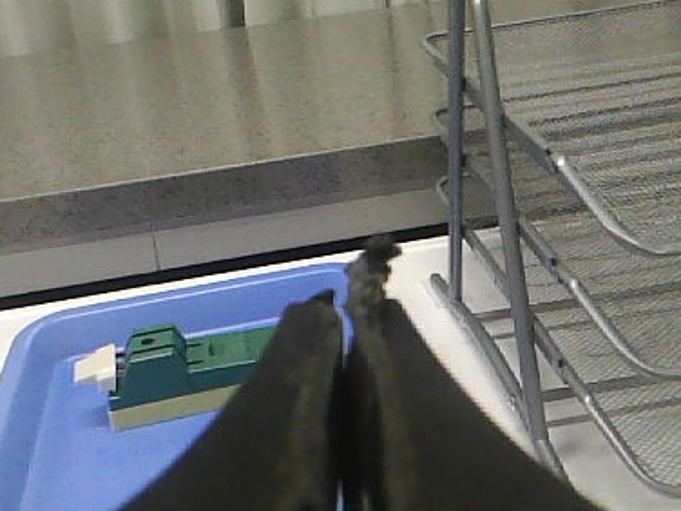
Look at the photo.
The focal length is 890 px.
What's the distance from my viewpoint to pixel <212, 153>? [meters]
Maybe 0.767 m.
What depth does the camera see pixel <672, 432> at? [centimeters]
The camera is 50.3 cm from pixel <672, 432>.
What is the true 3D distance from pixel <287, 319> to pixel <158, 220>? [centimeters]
Approximately 64.2 cm.
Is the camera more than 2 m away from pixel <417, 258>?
No.
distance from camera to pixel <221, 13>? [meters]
1.261 m.
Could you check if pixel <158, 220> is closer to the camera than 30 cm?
No.
